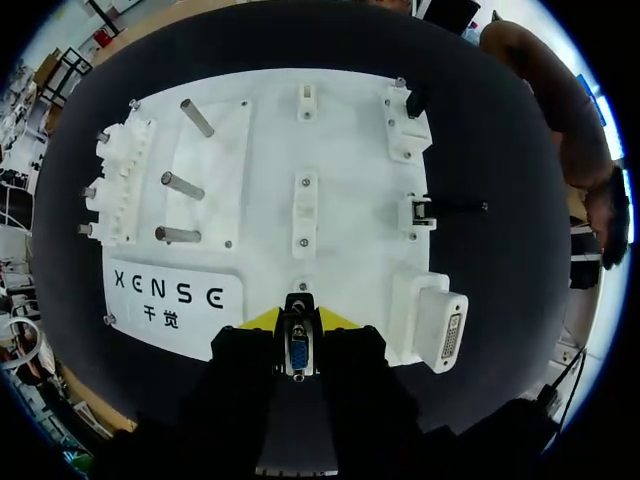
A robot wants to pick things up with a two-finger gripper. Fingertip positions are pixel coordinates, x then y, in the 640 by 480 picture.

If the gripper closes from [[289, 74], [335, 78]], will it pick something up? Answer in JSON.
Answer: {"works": false, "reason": "misses"}

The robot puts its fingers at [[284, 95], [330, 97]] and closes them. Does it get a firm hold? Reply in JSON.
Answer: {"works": true}

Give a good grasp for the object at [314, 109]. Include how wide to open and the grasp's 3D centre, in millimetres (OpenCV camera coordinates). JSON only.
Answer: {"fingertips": [[284, 101], [329, 102]], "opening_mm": 35, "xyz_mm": [-1, -104, 144]}

